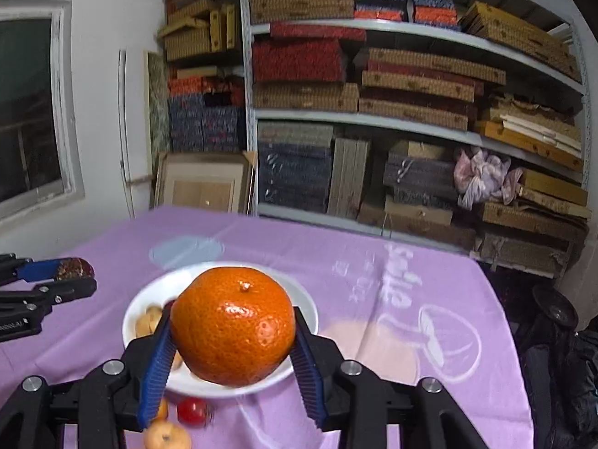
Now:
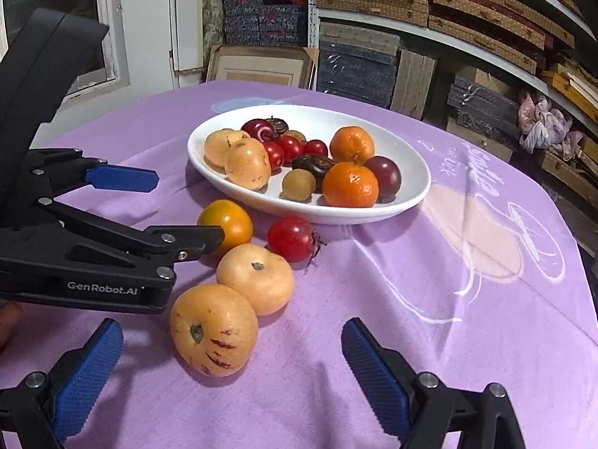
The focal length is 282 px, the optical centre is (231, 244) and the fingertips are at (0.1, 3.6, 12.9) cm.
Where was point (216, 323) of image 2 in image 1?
out of view
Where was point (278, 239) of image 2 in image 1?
[182, 414]
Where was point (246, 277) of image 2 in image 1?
[159, 445]
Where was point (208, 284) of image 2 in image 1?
out of view
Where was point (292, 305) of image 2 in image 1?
out of view
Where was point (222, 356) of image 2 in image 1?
out of view
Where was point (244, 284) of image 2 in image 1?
[158, 448]
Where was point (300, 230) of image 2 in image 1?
[197, 408]
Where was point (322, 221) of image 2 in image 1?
[216, 397]
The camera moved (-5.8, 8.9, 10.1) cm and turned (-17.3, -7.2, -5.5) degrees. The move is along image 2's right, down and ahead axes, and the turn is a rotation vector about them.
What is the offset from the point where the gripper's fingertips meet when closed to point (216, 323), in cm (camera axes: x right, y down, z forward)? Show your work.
Same point in image 1: out of view, so can't triangulate
Depth: about 12.1 cm
Right of the camera = (x - centre x) * depth / focal length = (216 - 231) * 12.1 / 282 = -0.6 cm
Down from the camera = (y - centre y) * depth / focal length = (323 - 244) * 12.1 / 282 = 3.4 cm
Offset = (right, down, depth) - fingertips = (-0.6, 3.4, 12.1) - (0.1, 3.6, 12.9) = (-0.7, -0.2, -0.8) cm
Would closing now pinch that exact spot? yes
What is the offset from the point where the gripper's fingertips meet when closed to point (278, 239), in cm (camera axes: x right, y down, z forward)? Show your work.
Same point in image 1: (182, 414)
Lens distortion: too large to triangulate
Depth: about 18.2 cm
Right of the camera = (x - centre x) * depth / focal length = (278 - 231) * 18.2 / 282 = 3.0 cm
Down from the camera = (y - centre y) * depth / focal length = (239 - 244) * 18.2 / 282 = -0.3 cm
Offset = (right, down, depth) - fingertips = (3.0, -0.3, 18.2) - (0.1, 3.6, 12.9) = (2.9, -3.9, 5.3) cm
Would closing now pinch that exact spot? no
